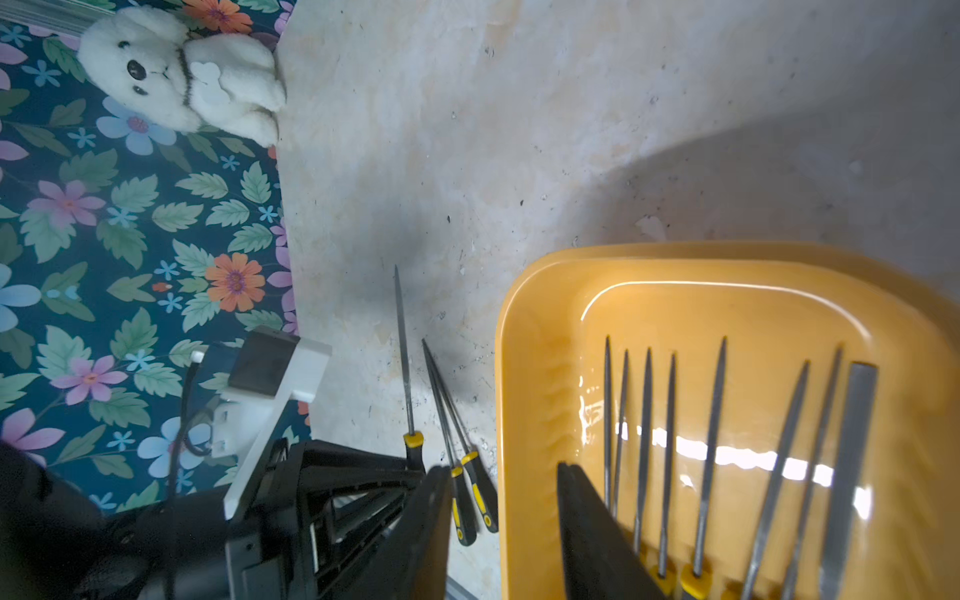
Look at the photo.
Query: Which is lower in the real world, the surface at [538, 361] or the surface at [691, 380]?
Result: The surface at [691, 380].
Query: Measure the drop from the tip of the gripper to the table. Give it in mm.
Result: Around 133 millimeters.
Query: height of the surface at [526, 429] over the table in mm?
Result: Around 52 millimeters.
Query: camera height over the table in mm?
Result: Around 198 millimeters.
